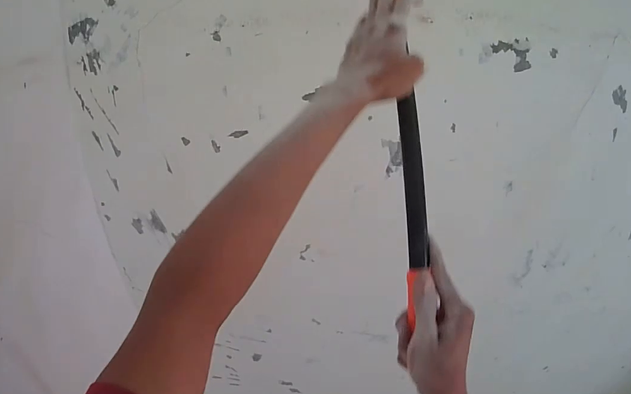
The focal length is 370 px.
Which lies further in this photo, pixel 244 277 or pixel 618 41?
pixel 618 41

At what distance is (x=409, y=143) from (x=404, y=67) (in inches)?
3.11

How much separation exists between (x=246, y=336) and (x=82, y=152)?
0.61m

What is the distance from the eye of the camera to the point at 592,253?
82.5 centimetres

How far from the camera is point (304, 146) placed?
0.33 m

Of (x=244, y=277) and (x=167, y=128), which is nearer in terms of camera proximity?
(x=244, y=277)

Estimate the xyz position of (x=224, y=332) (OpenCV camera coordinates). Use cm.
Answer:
(-23.9, 37.3, 93.2)

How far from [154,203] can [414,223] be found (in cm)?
55.5

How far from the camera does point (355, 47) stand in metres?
0.38

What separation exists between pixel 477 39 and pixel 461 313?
47.7 centimetres

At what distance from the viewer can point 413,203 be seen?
14.68 inches

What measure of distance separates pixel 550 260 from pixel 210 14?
0.97 metres

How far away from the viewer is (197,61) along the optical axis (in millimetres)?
579

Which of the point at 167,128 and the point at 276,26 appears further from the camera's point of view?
the point at 167,128

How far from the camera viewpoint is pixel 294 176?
1.079 feet

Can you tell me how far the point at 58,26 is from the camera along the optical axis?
0.53 m

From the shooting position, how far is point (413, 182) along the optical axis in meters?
0.37

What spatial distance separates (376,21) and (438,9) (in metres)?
0.25

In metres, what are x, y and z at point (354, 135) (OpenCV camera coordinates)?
(0.070, -0.110, 0.660)

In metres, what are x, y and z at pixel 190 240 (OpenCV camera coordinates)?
(-0.106, 0.040, 0.304)

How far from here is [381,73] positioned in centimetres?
34.6
